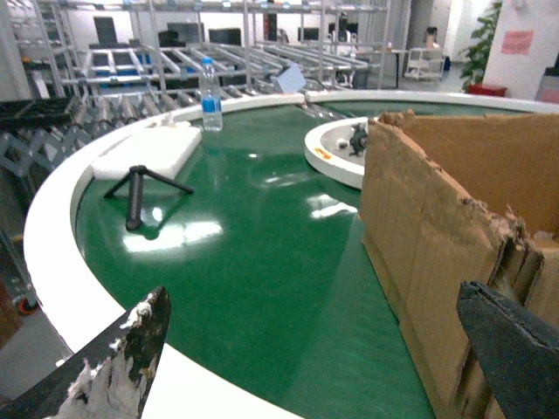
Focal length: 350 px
With point (162, 254) as zero, what's the depth of point (82, 140) (centimetres)? No need to be exact. Answer: 75
what depth is point (386, 277) at
(in centimetres) No need to be exact. Answer: 43
What is the depth value of point (279, 327) (centimetres)? No need to be exact. Answer: 40
If I'm looking through this camera, how far away is point (506, 257) (centimetres)? No need to be exact. Answer: 19
How far is point (74, 268) from me, looking through this camera (centimetres)? No need to be exact. Answer: 43
How far back from the lens is point (531, 209) (centimetres)? No need to be exact. Answer: 53
